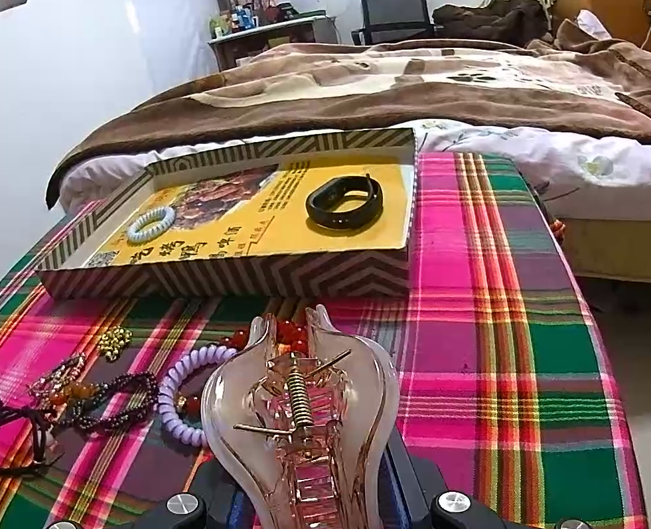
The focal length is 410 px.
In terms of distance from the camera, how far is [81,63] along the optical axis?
146.3 cm

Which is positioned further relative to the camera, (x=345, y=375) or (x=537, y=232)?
(x=537, y=232)

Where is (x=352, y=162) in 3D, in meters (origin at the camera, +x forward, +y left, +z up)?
(0.424, -0.029, 0.109)

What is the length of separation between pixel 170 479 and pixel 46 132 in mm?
1733

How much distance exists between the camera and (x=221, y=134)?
0.795 meters

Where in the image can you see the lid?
[251, 277]

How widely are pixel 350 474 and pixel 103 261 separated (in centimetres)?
35.6

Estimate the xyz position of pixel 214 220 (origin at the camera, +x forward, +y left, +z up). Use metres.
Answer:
(0.367, 0.102, 0.043)

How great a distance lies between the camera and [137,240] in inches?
14.34

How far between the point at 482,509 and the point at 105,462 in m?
0.192

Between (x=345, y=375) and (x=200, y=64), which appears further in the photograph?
(x=200, y=64)

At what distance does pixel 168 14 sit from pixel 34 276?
229.8cm

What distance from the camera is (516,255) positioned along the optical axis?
0.849ft

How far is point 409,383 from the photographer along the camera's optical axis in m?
0.191

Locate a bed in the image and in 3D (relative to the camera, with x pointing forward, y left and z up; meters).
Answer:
(450,91), at (0.871, -0.290, 0.414)

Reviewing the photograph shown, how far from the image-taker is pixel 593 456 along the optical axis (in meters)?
0.135

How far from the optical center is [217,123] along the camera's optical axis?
86.4 cm

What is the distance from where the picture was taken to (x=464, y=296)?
23.6cm
